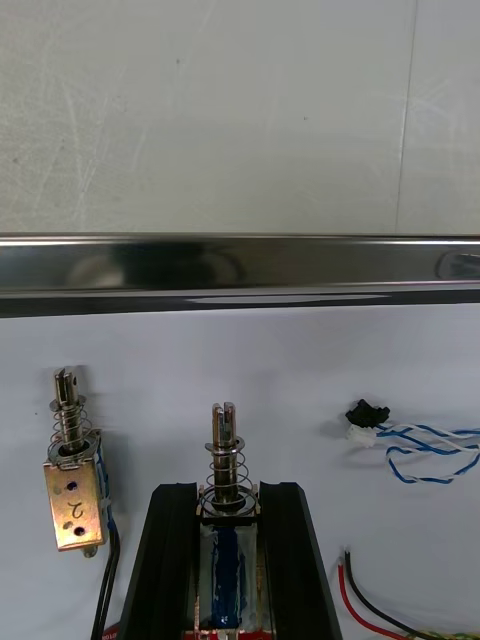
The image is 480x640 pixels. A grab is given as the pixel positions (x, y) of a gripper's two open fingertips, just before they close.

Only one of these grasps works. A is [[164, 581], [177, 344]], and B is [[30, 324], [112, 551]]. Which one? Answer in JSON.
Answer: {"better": "B", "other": "misses"}

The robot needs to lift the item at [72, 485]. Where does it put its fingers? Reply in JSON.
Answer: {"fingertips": [[11, 455], [141, 439]]}

